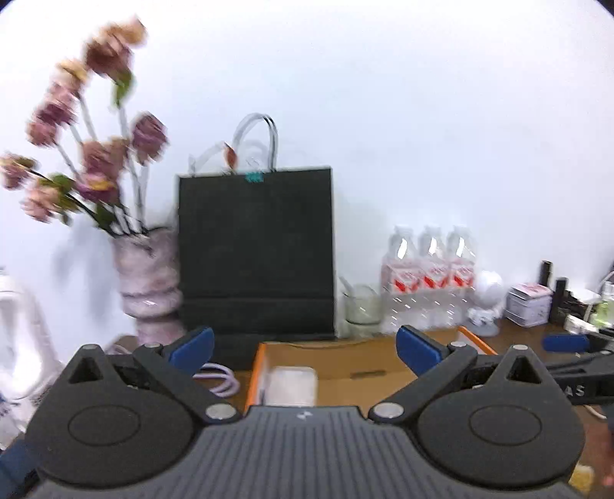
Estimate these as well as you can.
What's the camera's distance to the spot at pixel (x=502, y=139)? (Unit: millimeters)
496
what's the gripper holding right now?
it isn't holding anything, the jaws are open and empty.
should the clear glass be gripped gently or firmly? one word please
gently
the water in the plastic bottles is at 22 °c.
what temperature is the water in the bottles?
22 °c
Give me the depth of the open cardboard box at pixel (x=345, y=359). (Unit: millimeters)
418
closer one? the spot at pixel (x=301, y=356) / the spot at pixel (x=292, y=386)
spot at pixel (x=292, y=386)
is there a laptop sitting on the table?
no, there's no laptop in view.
